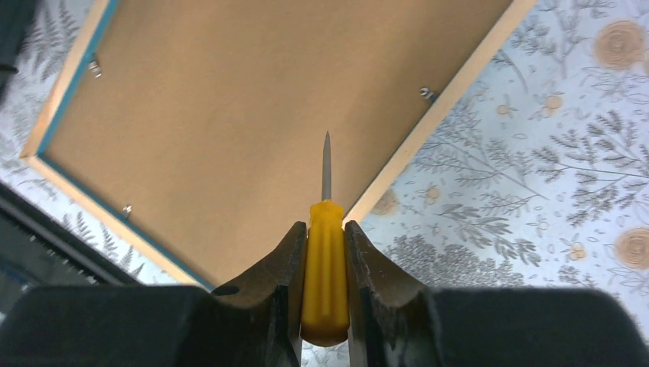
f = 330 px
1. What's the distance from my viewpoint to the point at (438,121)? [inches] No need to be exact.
11 inches
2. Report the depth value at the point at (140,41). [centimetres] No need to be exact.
33 centimetres
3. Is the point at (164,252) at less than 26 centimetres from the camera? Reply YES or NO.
NO
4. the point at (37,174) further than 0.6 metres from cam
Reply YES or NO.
NO
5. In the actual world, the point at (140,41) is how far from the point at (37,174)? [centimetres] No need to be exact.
21 centimetres
